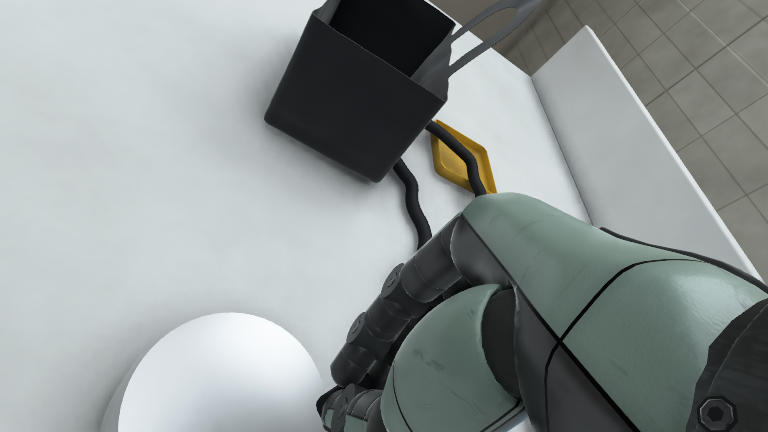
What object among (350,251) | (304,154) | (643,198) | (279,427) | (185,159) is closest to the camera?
(279,427)

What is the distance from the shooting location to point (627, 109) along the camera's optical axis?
2.866ft

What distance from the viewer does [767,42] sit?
3.711 ft

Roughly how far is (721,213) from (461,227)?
1.244 metres

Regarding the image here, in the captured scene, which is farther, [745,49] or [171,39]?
[745,49]

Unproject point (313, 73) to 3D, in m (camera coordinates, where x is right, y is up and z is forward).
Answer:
(-0.066, 0.134, 0.407)

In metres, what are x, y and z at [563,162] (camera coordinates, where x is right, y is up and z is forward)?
(0.396, 0.118, 0.954)

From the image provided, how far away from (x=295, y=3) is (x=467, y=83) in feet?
1.264

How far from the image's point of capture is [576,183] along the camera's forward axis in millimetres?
912

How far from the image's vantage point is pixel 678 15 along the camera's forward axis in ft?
4.574

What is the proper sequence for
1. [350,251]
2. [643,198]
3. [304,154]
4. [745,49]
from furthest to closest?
[745,49] > [643,198] > [304,154] > [350,251]

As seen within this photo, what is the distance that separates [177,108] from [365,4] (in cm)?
30.1

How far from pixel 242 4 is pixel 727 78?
1.290m

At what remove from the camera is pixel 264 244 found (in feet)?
1.215

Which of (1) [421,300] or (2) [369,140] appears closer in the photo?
(1) [421,300]

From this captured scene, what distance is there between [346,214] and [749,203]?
1076 millimetres

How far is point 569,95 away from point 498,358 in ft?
3.545

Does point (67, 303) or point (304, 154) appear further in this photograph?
point (304, 154)

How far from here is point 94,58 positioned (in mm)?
374

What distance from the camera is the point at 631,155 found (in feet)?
2.710

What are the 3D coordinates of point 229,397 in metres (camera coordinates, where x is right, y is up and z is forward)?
(-0.086, -0.101, 0.241)

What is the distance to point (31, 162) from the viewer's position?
11.65 inches

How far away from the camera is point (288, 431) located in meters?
0.250
